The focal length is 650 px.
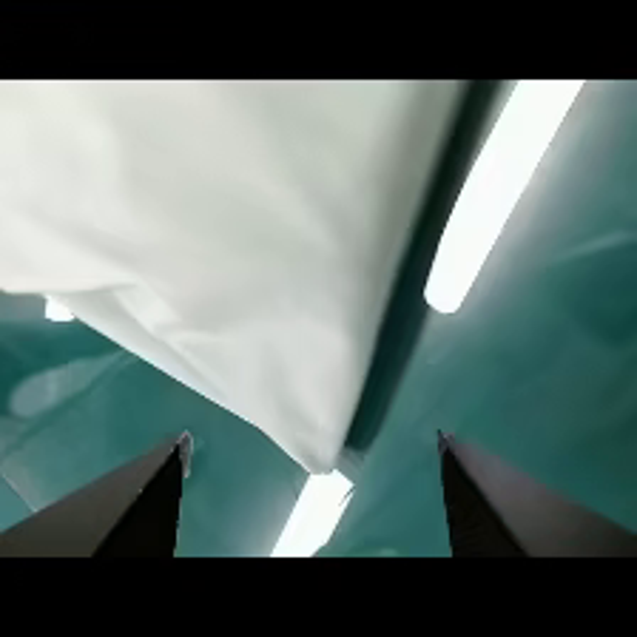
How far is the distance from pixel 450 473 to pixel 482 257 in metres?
0.084

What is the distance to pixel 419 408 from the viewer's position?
240 mm

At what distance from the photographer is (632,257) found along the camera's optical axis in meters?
0.181

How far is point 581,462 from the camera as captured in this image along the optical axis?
208 millimetres

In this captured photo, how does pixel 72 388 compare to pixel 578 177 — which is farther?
pixel 72 388

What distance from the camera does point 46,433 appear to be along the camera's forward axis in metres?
0.436

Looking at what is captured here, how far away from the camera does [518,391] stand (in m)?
0.213

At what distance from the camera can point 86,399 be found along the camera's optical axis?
0.390 meters

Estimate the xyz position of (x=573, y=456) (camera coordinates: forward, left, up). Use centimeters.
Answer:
(20.9, -9.5, -3.3)

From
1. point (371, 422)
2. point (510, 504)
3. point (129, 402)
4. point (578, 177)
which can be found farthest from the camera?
point (129, 402)

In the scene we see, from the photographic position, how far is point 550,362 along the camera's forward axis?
0.203m

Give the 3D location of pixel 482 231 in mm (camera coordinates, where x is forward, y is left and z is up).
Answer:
(205, -65, 38)

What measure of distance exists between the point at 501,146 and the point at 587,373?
0.073 m

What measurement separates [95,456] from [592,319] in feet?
1.001

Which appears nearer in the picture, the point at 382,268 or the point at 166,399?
the point at 382,268

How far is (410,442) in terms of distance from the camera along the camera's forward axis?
0.246 meters

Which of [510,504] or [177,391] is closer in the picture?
[510,504]

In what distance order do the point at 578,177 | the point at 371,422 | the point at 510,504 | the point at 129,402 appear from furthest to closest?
the point at 129,402 → the point at 371,422 → the point at 578,177 → the point at 510,504

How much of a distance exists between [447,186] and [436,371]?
0.209 ft

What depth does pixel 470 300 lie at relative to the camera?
0.214 metres

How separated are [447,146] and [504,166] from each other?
1.9 centimetres

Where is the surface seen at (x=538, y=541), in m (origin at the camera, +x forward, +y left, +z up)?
(0.110, -0.044, -0.032)

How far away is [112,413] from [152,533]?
24.4 centimetres
